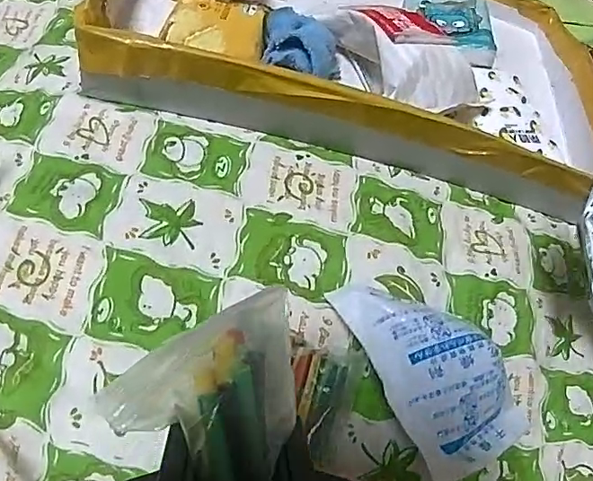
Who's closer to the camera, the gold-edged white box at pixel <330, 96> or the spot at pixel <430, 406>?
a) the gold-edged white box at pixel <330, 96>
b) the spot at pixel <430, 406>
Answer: b
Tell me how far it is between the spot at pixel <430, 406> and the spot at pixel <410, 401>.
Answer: 0.3 in.
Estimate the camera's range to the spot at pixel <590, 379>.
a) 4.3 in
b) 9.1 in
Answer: b
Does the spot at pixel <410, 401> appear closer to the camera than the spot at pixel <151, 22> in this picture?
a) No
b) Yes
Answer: b
